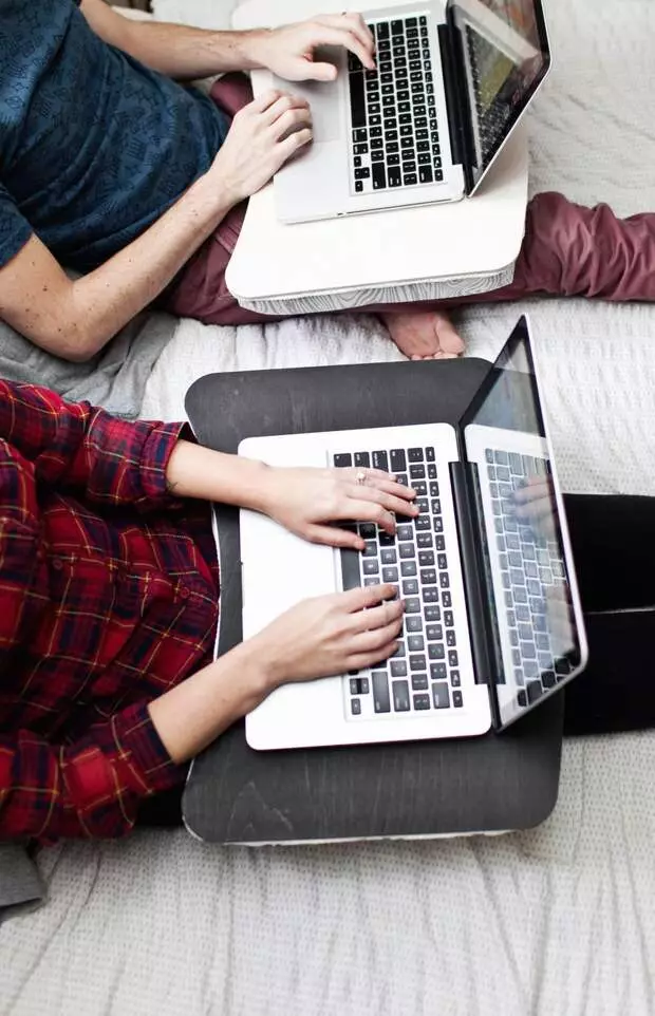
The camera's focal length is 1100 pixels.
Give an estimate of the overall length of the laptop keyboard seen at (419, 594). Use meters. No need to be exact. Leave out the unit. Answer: 0.28
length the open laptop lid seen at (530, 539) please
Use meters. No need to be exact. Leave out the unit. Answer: 0.36
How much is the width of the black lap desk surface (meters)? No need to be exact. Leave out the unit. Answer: 0.47
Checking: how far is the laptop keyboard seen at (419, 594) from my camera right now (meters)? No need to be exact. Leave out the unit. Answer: 1.14
